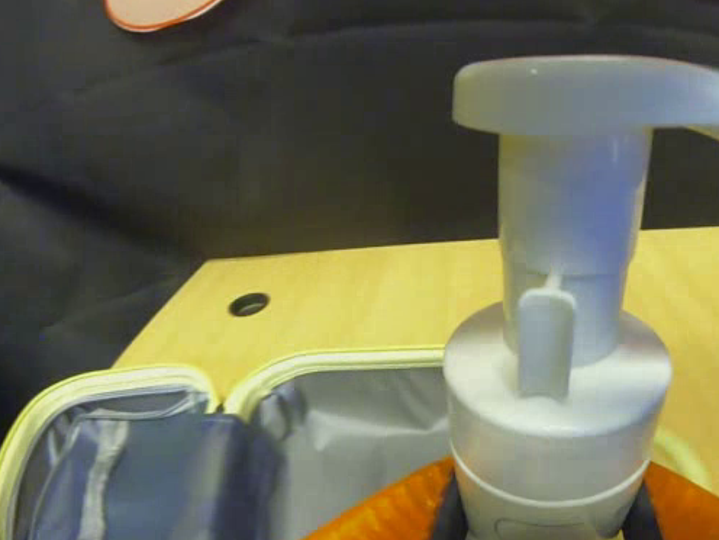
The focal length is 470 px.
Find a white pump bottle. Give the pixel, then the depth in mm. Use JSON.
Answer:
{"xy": [555, 378], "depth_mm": 76}

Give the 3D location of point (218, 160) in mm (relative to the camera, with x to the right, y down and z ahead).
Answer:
(-198, -156, 585)

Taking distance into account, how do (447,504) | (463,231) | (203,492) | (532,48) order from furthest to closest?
(463,231) → (532,48) → (203,492) → (447,504)

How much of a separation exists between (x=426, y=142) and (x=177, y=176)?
0.35 meters

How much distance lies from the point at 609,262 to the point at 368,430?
0.30 m

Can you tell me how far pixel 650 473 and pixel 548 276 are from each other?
0.09 m

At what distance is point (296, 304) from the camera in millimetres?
547

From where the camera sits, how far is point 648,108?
50 mm

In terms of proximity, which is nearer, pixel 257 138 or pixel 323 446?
pixel 323 446

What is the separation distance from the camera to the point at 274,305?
55.4cm

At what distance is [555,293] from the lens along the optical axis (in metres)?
0.07

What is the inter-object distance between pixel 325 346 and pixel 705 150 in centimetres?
53.7

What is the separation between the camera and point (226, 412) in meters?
0.29

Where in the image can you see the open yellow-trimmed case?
[129,481]

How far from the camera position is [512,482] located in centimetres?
8.5

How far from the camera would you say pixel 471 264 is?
0.56m

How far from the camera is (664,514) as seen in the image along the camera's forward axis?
0.269ft

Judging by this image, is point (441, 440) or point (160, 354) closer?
point (441, 440)

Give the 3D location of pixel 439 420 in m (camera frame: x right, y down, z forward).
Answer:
(0.053, 0.124, 0.321)
